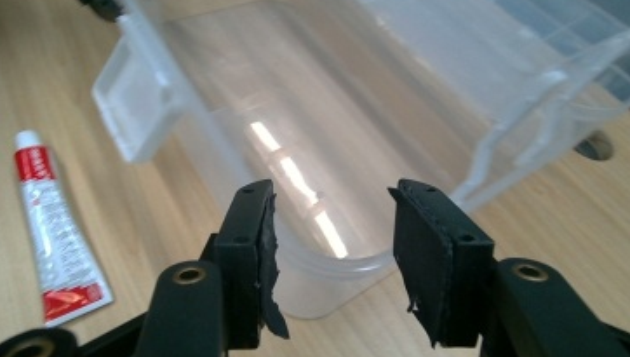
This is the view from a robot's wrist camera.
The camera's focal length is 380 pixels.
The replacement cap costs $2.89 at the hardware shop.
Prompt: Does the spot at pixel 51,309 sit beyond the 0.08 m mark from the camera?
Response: yes

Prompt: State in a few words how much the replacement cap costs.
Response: It costs $2.89

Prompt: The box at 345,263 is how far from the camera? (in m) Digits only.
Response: 0.243

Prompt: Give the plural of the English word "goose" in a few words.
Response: The plural is geese

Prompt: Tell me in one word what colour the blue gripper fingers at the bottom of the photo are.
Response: Black

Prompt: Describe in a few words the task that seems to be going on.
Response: Possibly putting a tube into a bin

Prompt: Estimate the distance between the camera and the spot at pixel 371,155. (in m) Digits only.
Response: 0.308

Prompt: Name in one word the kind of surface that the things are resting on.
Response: Wood

